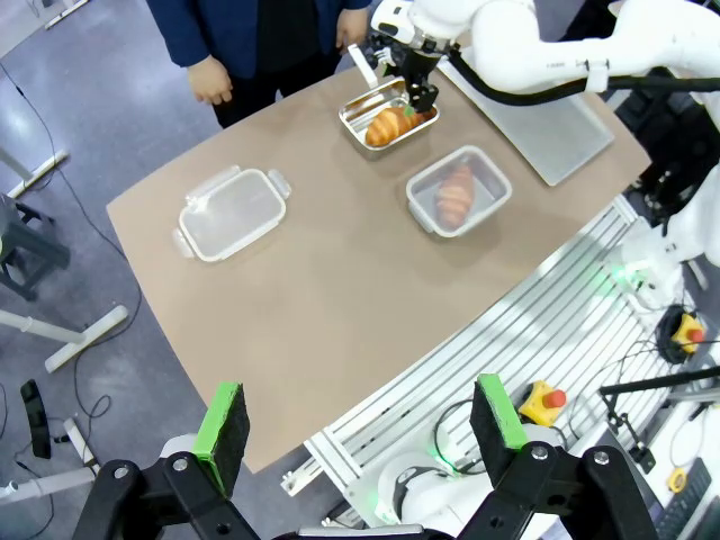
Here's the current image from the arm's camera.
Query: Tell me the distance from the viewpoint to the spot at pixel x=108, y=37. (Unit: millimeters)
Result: 1941 mm
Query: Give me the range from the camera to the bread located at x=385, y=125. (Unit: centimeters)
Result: 76.5 cm
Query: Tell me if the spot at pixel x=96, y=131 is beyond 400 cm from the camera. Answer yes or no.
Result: No
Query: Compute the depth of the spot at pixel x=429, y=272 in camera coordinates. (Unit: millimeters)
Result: 734 mm
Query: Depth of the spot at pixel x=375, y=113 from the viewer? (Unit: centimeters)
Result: 82.0 cm
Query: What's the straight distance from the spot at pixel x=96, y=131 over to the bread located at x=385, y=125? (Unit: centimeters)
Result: 180.1 cm
